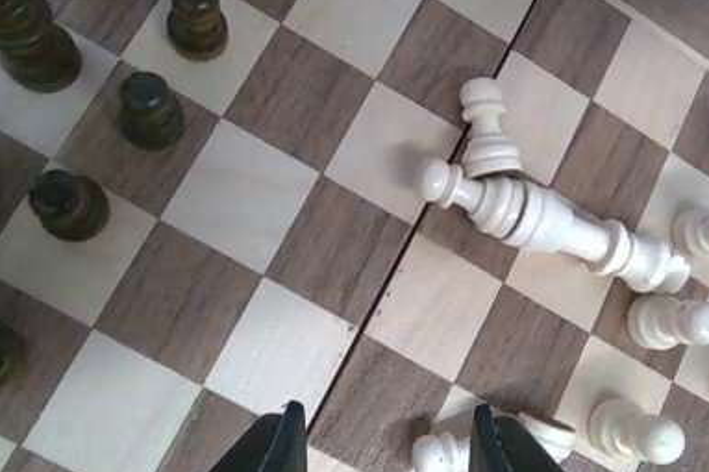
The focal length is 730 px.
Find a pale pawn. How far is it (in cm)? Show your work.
Position in the image: (661, 322)
Endpoints: (677, 298), (677, 345)
Span in the image = 345 - 298 = 47 px
Physical span ≈ 1.2 cm
Depth = focal length · physical span / span in the image = 730 · 1.2 / 47 = 18.6 cm
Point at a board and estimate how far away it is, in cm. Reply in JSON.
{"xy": [269, 263], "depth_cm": 18.6}
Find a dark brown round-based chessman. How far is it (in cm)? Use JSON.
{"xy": [69, 202], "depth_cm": 15.3}
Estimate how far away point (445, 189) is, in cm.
18.8
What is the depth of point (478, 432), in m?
0.09
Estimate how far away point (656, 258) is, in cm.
19.7
